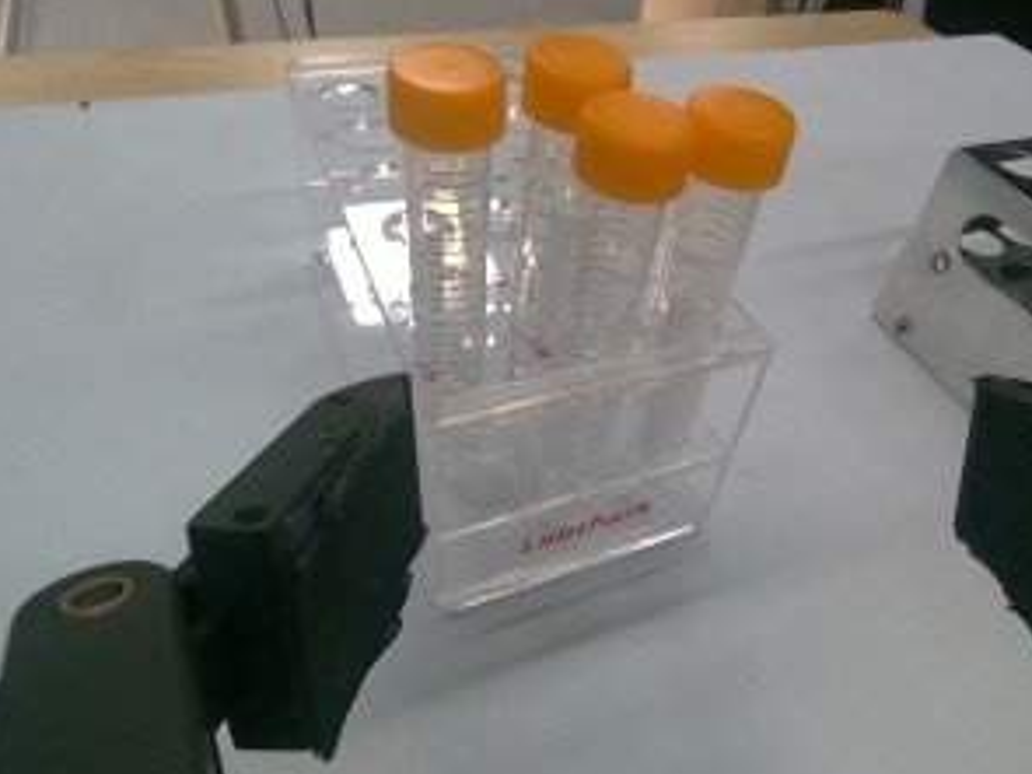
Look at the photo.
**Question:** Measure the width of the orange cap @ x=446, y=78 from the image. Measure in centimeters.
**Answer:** That'd be about 2.0 centimeters.

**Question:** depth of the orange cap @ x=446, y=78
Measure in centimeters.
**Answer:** It's about 12.9 centimeters away.

